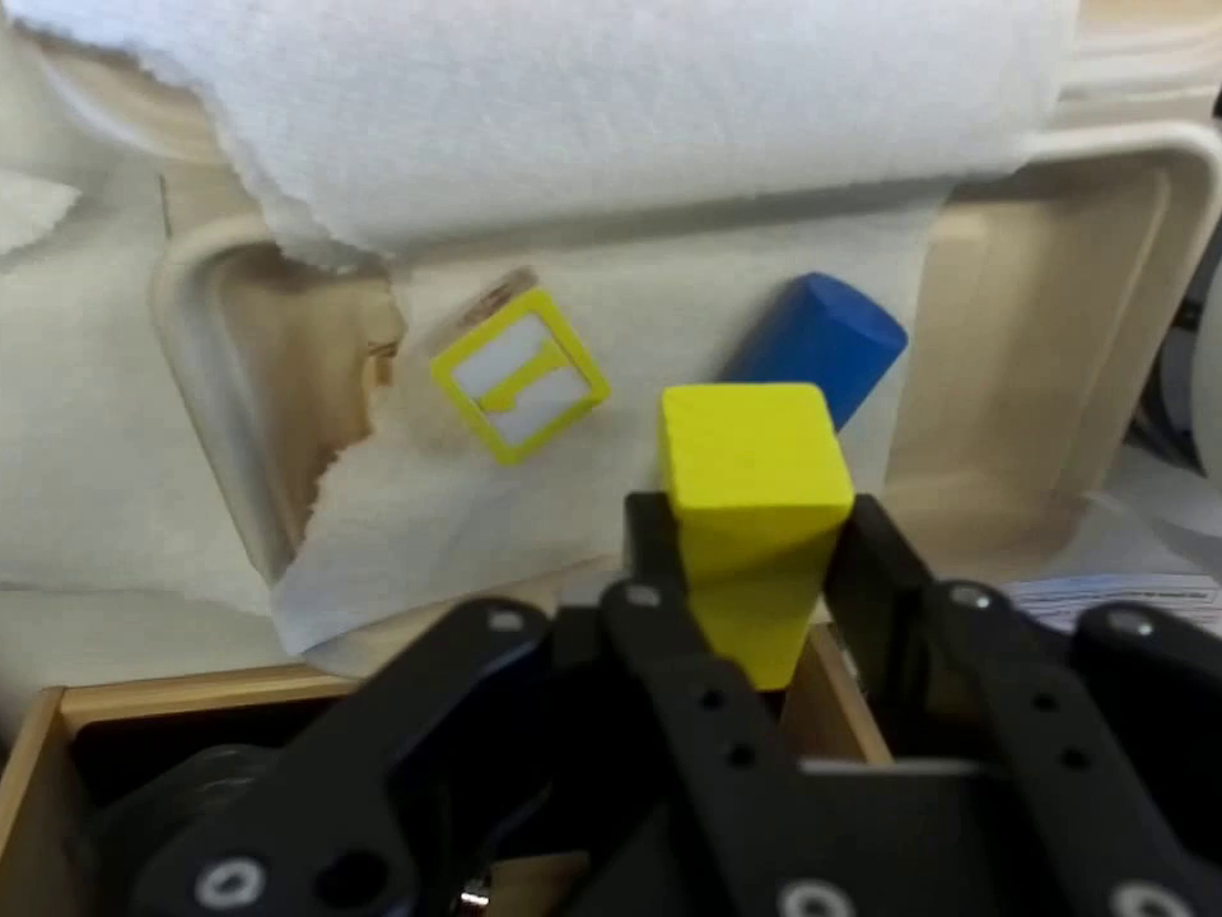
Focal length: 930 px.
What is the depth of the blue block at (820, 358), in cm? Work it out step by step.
True size: about 3.2 cm
Edges: (762, 316), (869, 394)
Apparent size = sqrt((869 - 762)^2 + (394 - 316)^2) = 132 px
Distance = focal length * true size / apparent size = 930 * 3.2 / 132 = 22.5 cm
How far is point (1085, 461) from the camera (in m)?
0.255
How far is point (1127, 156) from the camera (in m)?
0.201
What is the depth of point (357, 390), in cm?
23.2
